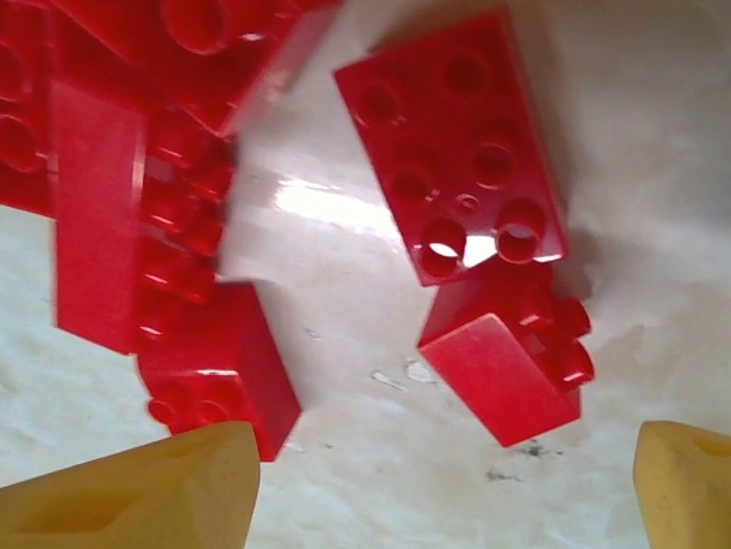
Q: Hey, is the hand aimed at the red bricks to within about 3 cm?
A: no
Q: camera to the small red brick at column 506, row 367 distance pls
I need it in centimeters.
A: 11
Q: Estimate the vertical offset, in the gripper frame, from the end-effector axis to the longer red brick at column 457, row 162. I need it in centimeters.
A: up: 4
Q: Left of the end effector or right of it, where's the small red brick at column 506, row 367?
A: right
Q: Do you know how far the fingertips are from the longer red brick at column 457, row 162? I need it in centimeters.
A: 5
